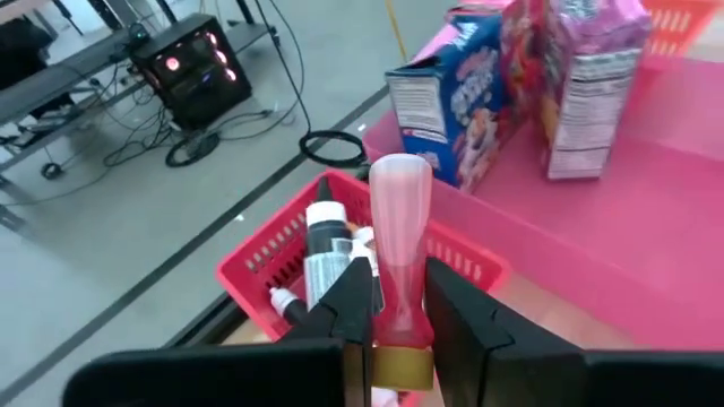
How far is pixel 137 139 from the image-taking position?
2.234 metres

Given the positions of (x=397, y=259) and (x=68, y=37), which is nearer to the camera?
(x=397, y=259)

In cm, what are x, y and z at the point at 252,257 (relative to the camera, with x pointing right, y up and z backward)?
(-7.7, -3.4, -25.1)

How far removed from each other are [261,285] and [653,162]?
1.017ft

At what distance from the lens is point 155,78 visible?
1887mm

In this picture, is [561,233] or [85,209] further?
[85,209]

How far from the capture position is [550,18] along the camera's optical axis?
225 millimetres

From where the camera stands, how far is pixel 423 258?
9.8cm

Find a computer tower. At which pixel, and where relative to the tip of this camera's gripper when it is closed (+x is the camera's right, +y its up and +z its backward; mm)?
(186, 68), offset (-975, 768, -1852)

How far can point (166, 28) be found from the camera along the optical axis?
199.7 cm

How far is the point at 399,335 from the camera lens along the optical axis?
0.088 meters

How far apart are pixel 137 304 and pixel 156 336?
0.665 ft

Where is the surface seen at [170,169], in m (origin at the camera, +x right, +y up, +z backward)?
(-1.040, 0.204, -1.946)

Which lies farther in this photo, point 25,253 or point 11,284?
point 25,253

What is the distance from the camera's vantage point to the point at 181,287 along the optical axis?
1392 mm

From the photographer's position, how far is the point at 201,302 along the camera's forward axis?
52.00 inches

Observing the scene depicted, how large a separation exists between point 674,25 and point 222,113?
88.05 inches

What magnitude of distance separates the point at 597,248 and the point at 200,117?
2.250 meters
